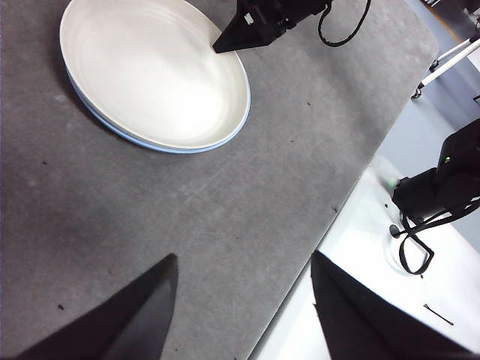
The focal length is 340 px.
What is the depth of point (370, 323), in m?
0.076
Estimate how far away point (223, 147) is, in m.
0.398
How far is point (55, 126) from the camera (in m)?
0.313
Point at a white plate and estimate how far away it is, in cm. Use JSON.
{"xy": [147, 71], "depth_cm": 38.1}
